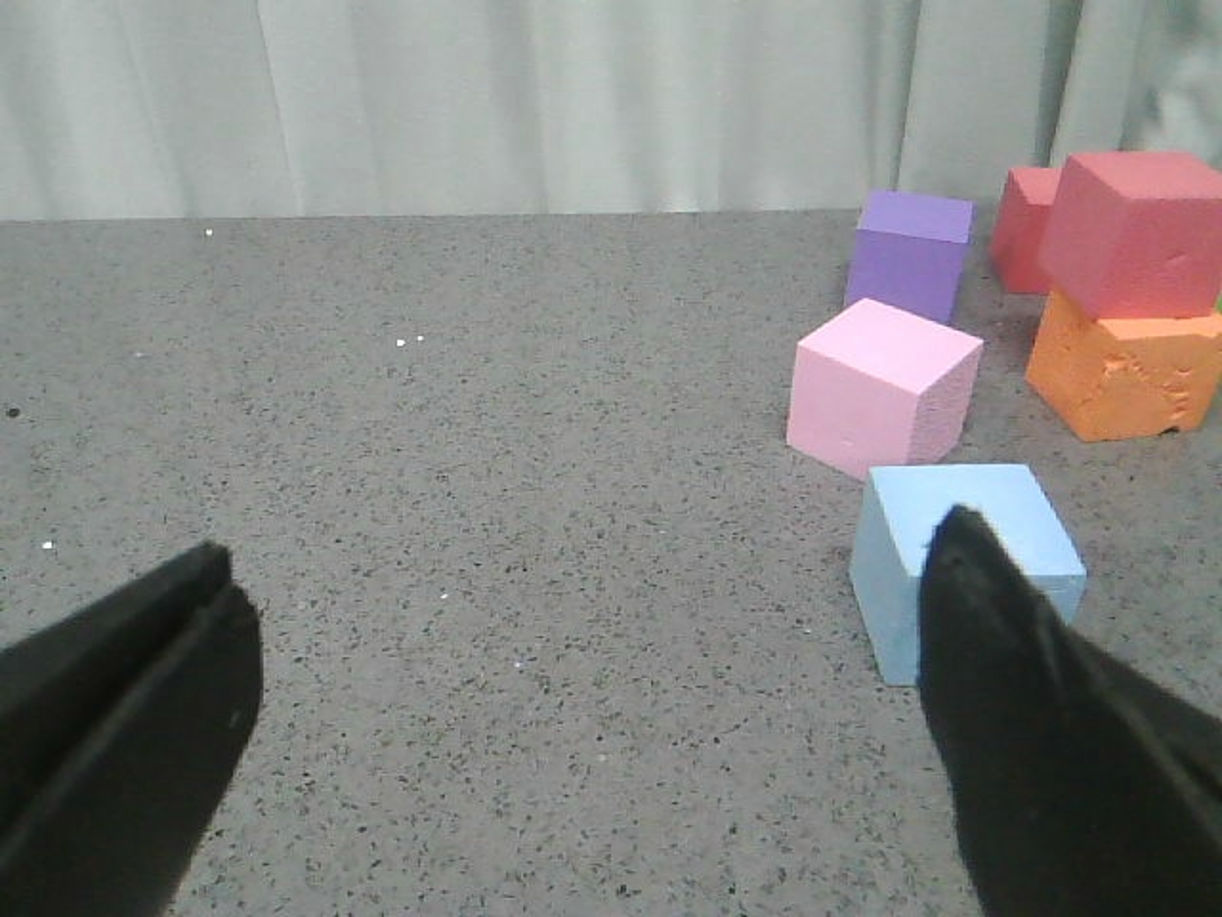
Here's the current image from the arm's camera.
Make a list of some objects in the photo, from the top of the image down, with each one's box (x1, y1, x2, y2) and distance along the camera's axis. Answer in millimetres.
white curtain: [0, 0, 1220, 220], 666 mm
pink cube: [1039, 151, 1222, 319], 421 mm
pink cube: [989, 168, 1060, 294], 570 mm
purple cube: [844, 191, 972, 323], 531 mm
orange cube: [1025, 288, 1222, 441], 447 mm
pink cube: [787, 298, 983, 480], 412 mm
light blue cube: [850, 464, 1086, 686], 343 mm

